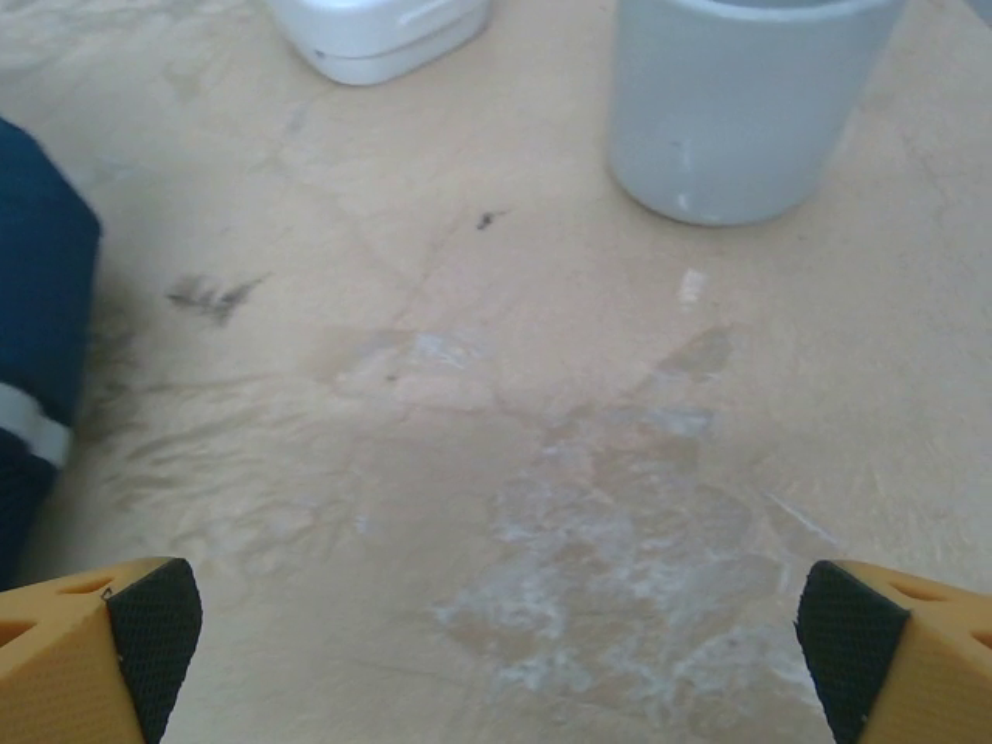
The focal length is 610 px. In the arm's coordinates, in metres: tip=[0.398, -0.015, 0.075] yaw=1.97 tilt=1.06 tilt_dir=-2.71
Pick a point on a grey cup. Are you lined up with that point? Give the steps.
Grey cup: pixel (744, 110)
Spot straight below the gripper: (522, 661)
Error right in the image ≈ 0.066 m
Error up in the image ≈ 0.125 m
Image right, in the arm's axes = (cos(yaw), sin(yaw)) = (cos(1.97), sin(1.97)) = (-0.389, 0.921)
Image up, in the arm's axes = (-sin(yaw), cos(yaw)) = (-0.921, -0.389)
Move = error right × image right + error up × image up = 0.066 × (-0.389, 0.921) + 0.125 × (-0.921, -0.389) = (-0.141, 0.012) m
Target = tip + move = (0.398, -0.015) + (-0.141, 0.012) = (0.257, -0.003) m
Length of the move = √((-0.141)² + 0.012²) = 0.142 m
Lined up (within 0.02 m)? 0.142 ≥ 0.02, so no
